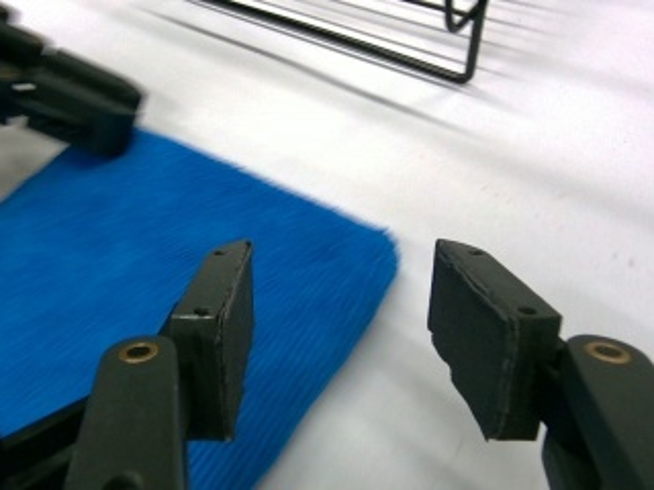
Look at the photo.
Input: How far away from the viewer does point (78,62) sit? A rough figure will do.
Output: 7 inches from the camera.
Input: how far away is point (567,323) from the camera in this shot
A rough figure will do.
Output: Somewhere near 5 inches.
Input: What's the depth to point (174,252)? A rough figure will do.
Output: The camera is 6 inches from point (174,252).
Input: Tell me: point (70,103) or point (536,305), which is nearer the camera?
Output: Going with point (536,305).
